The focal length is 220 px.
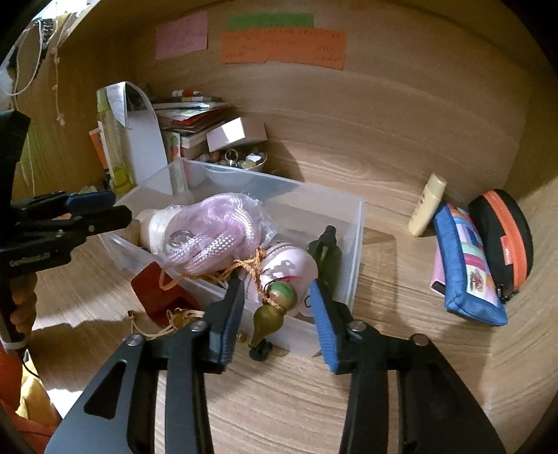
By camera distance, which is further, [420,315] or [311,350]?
[420,315]

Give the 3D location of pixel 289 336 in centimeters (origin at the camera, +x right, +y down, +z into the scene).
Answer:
(1.1, 7.6, 14.7)

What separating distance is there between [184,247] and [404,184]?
0.325 m

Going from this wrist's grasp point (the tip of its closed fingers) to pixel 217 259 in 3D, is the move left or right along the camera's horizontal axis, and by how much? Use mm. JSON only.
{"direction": "left", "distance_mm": 37}

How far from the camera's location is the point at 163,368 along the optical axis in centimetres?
6.2

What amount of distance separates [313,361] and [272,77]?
1.230ft

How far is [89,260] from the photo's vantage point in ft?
0.744

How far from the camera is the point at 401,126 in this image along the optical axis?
0.805ft

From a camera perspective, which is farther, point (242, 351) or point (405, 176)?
point (405, 176)

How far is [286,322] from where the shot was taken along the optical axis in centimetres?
12.3

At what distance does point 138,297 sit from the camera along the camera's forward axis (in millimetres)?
170

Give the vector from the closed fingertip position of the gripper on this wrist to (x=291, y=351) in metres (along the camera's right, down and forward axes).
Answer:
(0.013, 0.067, 0.041)

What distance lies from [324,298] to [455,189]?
0.325 metres

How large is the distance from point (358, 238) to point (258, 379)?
14.9 centimetres

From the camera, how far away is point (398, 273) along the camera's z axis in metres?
0.239

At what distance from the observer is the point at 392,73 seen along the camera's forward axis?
20.1cm

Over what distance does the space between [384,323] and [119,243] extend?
0.271m

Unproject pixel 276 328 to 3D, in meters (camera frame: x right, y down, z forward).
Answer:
(0.001, 0.052, 0.110)

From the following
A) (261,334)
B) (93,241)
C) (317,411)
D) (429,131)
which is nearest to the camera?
(261,334)

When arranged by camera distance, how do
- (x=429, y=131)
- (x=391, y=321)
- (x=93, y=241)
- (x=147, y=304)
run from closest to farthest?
1. (x=147, y=304)
2. (x=391, y=321)
3. (x=429, y=131)
4. (x=93, y=241)

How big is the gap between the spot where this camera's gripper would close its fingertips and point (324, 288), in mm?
34

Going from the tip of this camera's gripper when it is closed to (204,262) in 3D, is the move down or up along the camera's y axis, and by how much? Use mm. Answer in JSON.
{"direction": "up", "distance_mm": 19}

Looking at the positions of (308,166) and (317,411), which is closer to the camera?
(317,411)

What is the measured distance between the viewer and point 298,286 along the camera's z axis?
13.5 centimetres

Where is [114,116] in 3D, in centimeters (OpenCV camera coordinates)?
(-27.6, -20.1, 25.4)

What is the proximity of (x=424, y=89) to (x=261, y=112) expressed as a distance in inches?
10.35

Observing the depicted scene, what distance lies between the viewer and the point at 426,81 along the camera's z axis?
7.23 inches
